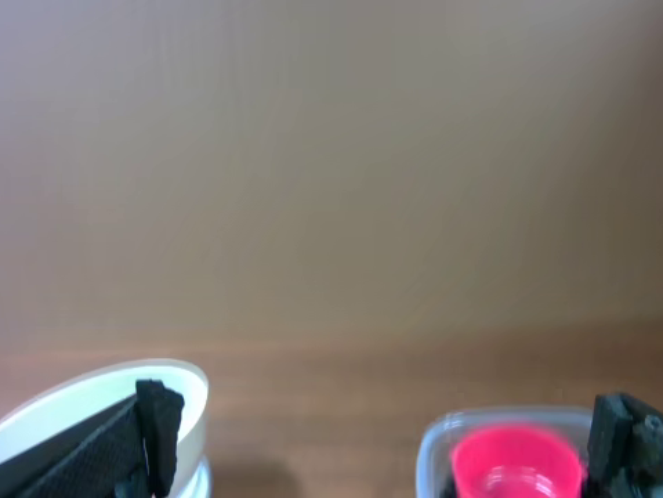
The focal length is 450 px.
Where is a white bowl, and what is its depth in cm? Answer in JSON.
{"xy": [61, 407], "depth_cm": 39.8}
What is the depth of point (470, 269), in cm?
64.1
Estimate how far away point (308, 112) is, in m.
0.585
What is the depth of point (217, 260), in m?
0.655
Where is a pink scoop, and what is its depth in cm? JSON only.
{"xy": [515, 461], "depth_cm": 34.9}
